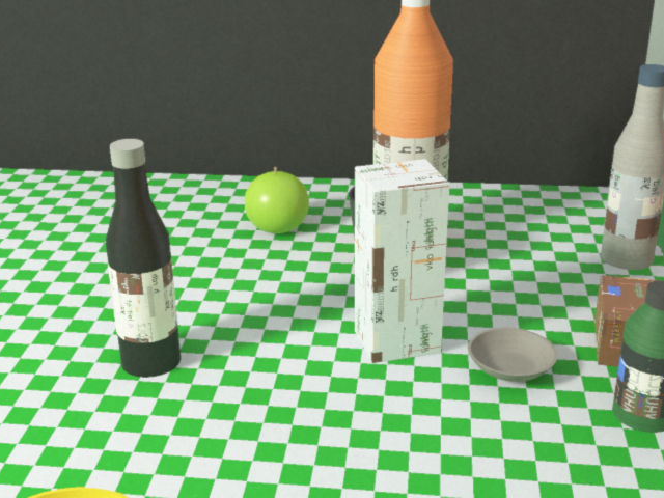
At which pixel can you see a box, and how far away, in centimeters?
(399, 258), 89.4 centimeters

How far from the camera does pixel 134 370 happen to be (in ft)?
3.02

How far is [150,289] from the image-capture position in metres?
0.88

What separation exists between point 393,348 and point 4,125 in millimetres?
847

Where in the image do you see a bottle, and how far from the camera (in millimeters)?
(140,270), 867 millimeters

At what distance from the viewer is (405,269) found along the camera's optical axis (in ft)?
2.95

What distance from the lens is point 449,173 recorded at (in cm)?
143.6

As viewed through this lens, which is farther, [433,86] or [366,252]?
[433,86]

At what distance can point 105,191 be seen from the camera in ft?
4.38

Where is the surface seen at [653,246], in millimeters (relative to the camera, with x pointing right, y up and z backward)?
(371, 3, -1107)

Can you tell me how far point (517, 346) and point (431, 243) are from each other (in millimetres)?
148

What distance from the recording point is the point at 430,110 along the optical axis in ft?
3.46

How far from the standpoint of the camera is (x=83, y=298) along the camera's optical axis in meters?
1.06

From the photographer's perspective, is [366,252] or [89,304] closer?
[366,252]

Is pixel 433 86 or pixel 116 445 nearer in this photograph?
pixel 116 445

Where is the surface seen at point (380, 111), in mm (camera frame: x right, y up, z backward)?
(55, 156, -1075)

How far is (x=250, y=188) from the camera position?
1181 mm

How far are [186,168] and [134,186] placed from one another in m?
0.64

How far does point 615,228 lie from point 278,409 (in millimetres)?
471

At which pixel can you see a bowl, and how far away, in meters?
(512, 353), 0.947 meters
